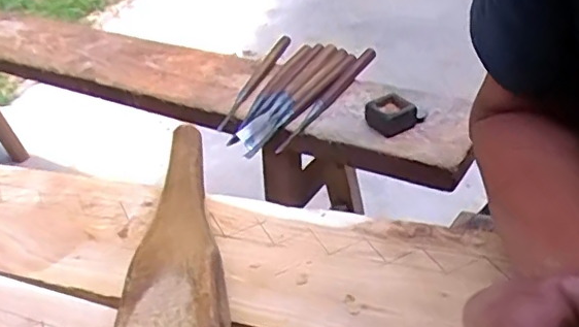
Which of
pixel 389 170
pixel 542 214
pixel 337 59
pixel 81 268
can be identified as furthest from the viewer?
pixel 337 59

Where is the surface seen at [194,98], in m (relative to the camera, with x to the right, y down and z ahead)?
(-0.139, -0.095, 0.860)

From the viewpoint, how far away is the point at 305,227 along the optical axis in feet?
1.462

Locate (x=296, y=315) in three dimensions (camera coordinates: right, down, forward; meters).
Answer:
(0.004, 0.100, 0.387)

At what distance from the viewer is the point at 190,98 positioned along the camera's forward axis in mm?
870

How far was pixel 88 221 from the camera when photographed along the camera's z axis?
492 millimetres

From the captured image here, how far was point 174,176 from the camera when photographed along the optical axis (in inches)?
18.40

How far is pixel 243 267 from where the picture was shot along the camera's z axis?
1.394 ft

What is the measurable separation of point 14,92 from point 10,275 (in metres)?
1.813

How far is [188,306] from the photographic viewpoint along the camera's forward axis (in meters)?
0.336

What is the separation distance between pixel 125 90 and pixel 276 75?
0.840 feet

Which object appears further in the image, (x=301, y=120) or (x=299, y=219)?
(x=301, y=120)

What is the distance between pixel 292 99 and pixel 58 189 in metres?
0.356

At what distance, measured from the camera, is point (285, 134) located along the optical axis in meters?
0.739

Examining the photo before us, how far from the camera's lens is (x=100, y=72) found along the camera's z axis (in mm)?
972

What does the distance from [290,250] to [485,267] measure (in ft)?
0.450

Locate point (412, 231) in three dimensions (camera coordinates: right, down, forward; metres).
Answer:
(0.091, 0.050, 0.435)

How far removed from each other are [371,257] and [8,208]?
0.319 m

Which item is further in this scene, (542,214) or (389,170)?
(389,170)

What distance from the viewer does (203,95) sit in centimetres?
86.3

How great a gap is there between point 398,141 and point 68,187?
0.373 meters

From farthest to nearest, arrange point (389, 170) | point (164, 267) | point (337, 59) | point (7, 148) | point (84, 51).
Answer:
point (7, 148) → point (84, 51) → point (337, 59) → point (389, 170) → point (164, 267)

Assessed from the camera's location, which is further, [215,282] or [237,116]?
[237,116]
